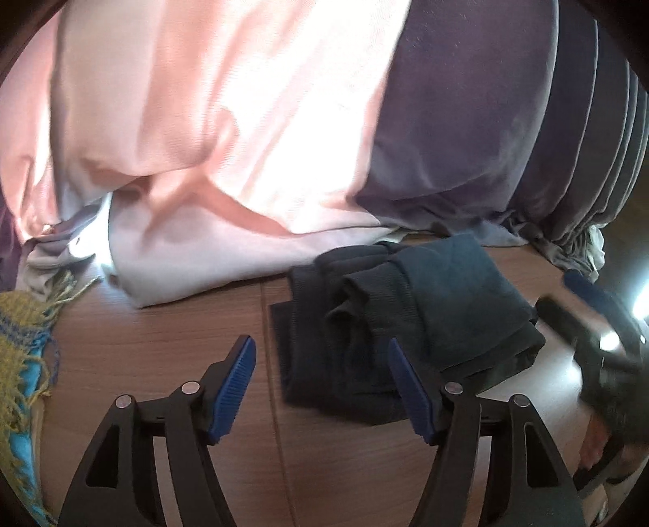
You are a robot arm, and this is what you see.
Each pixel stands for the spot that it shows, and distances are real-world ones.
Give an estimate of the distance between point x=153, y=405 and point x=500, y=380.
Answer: Somewhere around 297 mm.
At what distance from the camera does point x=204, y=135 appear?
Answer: About 170 mm from the camera.
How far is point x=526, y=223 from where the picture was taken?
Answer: Estimated at 441 mm.
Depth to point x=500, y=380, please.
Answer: 203 mm, roughly.
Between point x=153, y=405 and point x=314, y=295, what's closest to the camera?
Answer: That's point x=153, y=405.
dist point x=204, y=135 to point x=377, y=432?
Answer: 295 mm or so.
